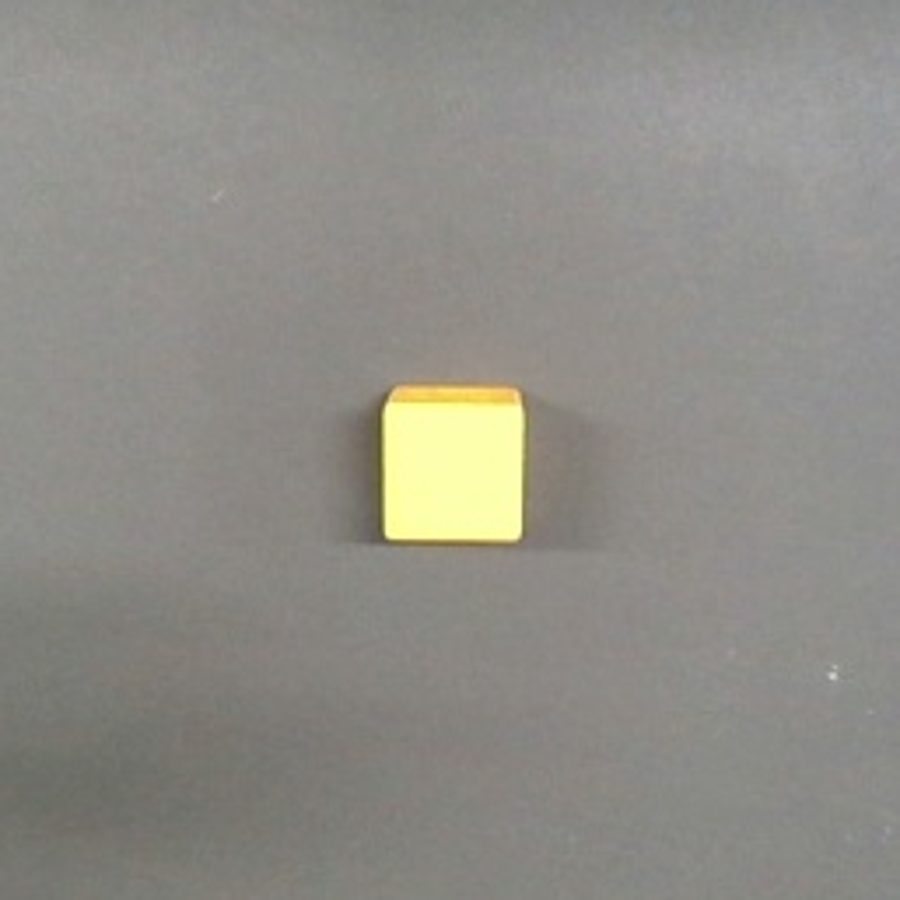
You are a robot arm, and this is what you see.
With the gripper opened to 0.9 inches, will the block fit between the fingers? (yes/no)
No.

